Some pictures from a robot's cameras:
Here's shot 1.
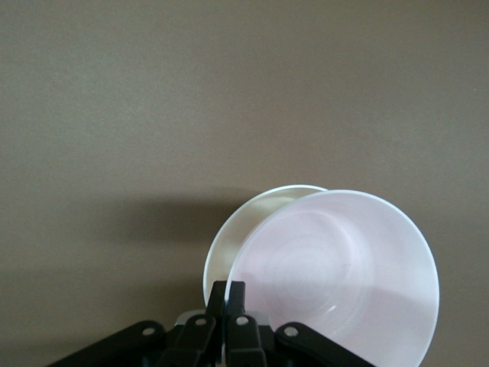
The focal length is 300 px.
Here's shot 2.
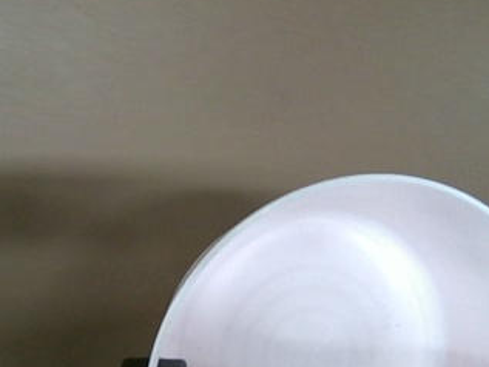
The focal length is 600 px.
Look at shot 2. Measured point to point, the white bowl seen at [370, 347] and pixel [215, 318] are 0.053 m apart.
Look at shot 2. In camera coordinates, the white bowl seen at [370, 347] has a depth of 0.198 m.
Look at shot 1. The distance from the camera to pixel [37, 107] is 0.186 m.
